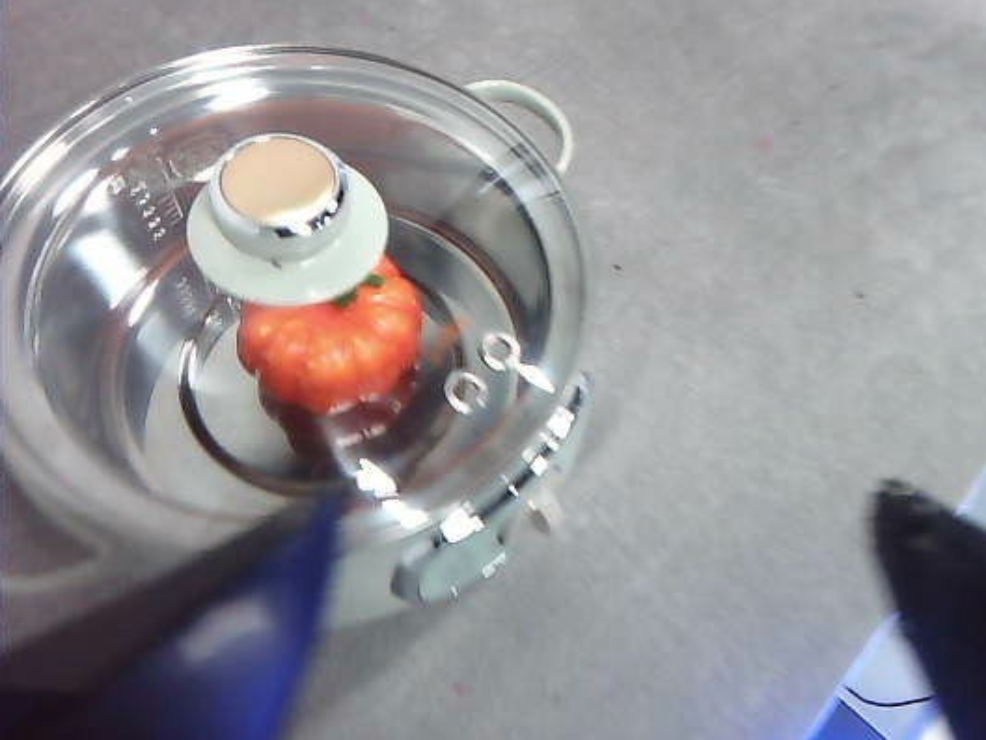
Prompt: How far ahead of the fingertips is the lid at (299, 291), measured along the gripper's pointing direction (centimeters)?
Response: That'd be 18.5 cm.

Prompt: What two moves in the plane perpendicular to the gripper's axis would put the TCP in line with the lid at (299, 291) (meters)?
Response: You'd move 0.114 m left and 0.021 m down.

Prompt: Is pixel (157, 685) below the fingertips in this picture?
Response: Yes.

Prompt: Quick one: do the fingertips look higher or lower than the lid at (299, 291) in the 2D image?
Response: In the 2D image, the fingertips appear lower than the lid at (299, 291).

